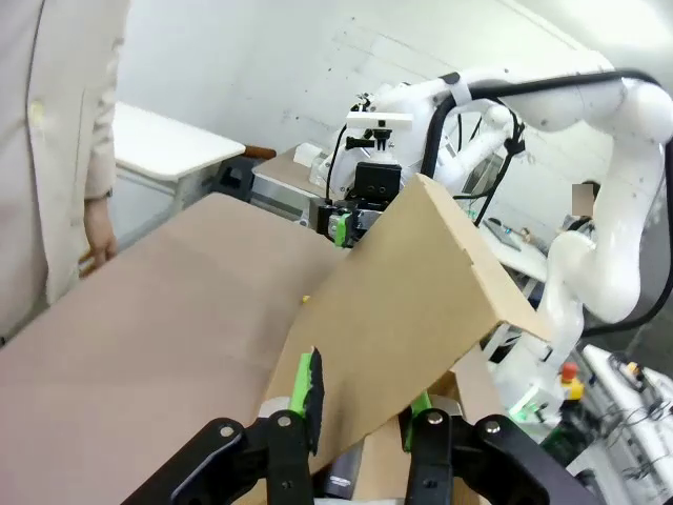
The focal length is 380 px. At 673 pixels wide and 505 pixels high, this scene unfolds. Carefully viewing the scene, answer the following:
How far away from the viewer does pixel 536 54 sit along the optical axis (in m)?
2.670

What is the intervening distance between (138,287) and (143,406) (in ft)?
0.600

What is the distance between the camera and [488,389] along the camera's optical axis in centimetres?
53.2

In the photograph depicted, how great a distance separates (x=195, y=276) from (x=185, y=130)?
86.2 centimetres

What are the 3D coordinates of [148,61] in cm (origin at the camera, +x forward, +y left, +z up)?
(156.5, 94.0, 98.2)

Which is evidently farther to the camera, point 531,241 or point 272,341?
point 531,241

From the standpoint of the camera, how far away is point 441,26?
8.693 feet

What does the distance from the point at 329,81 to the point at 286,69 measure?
369 millimetres

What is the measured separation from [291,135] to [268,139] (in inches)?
8.00

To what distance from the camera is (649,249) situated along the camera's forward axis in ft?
8.062

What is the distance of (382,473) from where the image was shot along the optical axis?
33.3cm

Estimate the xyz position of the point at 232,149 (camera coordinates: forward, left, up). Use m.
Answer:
(1.172, 0.338, 0.351)

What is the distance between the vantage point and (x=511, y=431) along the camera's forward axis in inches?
3.66

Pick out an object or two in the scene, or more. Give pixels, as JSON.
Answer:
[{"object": "slanting lid", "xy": [421, 285]}]

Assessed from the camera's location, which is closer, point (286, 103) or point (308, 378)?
point (308, 378)

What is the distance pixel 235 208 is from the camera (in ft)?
2.499

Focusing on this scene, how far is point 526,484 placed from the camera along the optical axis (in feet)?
0.253

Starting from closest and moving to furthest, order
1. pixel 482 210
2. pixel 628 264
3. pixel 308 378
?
pixel 308 378
pixel 628 264
pixel 482 210
